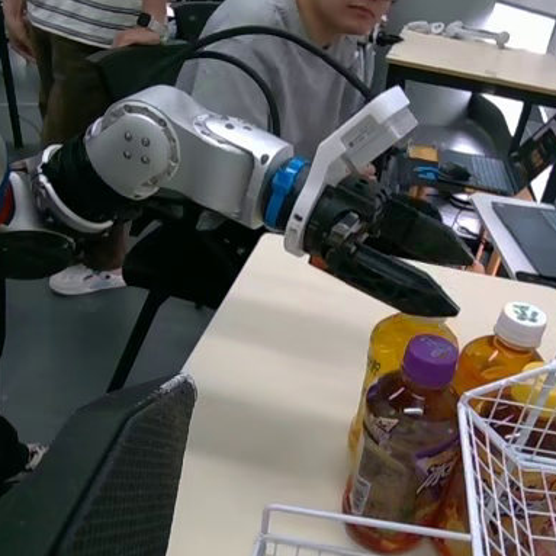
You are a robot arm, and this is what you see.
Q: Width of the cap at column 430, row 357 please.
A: 2.8 cm
